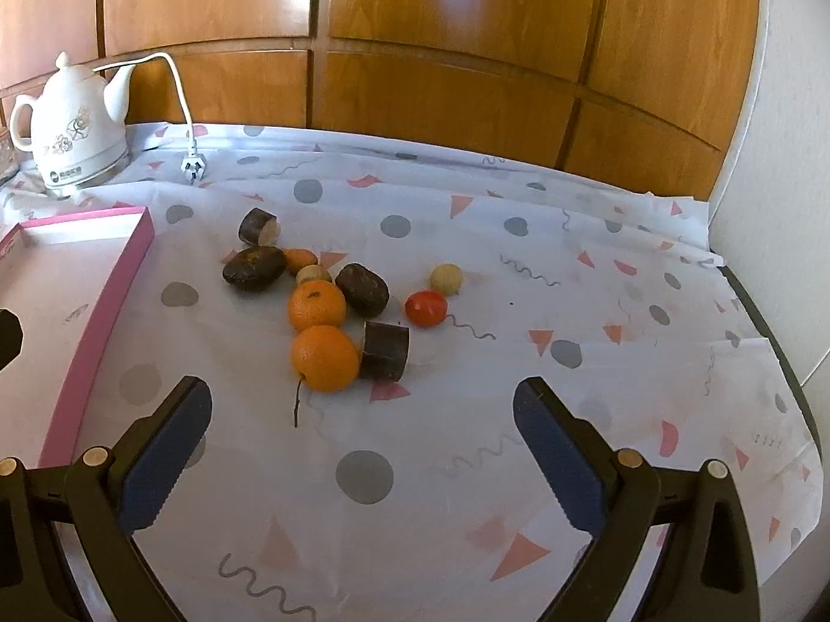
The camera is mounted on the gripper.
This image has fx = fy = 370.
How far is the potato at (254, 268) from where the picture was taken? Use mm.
260 millimetres
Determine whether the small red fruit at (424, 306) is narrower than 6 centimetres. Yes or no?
Yes
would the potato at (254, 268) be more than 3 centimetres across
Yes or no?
Yes
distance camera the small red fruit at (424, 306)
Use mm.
261 millimetres
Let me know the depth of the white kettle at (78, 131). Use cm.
34.7 centimetres
